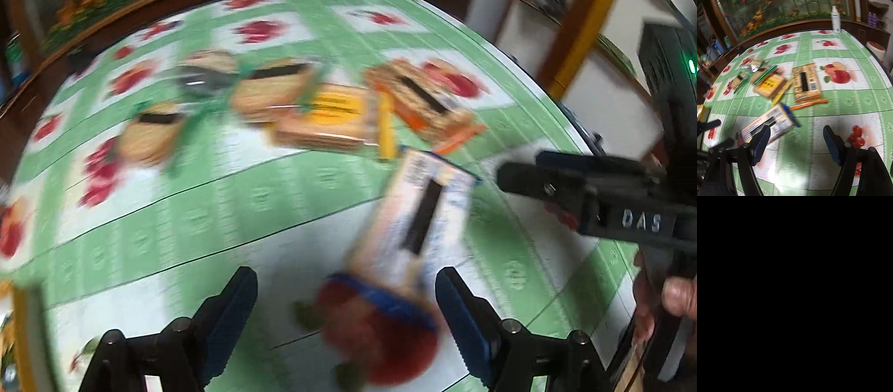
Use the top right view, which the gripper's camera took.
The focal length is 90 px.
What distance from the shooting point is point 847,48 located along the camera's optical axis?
0.276 metres

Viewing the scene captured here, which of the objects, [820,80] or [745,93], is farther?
[745,93]

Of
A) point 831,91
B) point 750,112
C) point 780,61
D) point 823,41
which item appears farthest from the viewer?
point 823,41

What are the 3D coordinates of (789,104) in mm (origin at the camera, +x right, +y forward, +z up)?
(-11, 197, -14)

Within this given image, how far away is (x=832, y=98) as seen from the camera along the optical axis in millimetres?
178

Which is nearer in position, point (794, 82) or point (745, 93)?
point (794, 82)

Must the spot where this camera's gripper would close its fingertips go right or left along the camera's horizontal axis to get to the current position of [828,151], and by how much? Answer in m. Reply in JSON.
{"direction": "right", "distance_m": 0.051}

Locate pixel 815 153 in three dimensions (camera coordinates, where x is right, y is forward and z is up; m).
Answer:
(0.033, 0.129, -0.089)

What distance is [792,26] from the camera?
3.002 feet

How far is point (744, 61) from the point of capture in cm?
42.8

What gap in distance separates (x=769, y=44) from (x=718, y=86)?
36.9cm

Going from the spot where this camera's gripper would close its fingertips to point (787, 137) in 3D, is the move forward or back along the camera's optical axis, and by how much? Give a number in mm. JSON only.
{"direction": "forward", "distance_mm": 30}

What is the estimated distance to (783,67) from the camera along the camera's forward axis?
283mm

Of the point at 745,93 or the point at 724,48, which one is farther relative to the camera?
the point at 724,48

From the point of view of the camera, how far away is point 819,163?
0.117m

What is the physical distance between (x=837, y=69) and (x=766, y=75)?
0.188 meters

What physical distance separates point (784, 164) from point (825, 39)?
47.3 cm

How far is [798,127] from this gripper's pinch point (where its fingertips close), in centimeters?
3.7

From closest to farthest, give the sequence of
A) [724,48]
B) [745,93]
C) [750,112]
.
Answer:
[750,112] → [745,93] → [724,48]

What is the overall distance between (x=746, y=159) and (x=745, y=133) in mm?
126

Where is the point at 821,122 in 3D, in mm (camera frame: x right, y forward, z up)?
(47, 157, -44)

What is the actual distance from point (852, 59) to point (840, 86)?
0.137m

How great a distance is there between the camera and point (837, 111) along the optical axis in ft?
0.527

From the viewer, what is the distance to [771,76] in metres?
0.233

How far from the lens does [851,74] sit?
203mm

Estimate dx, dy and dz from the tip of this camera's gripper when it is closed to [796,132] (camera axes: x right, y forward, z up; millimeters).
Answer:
(-2, 31, -20)

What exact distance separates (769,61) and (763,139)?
1.039 feet
